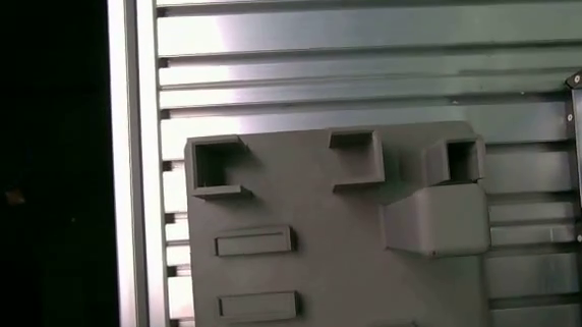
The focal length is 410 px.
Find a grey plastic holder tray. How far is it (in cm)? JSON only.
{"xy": [319, 227], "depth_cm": 29.7}
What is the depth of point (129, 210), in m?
0.301
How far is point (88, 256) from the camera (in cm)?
107.2
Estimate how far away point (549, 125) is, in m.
0.312
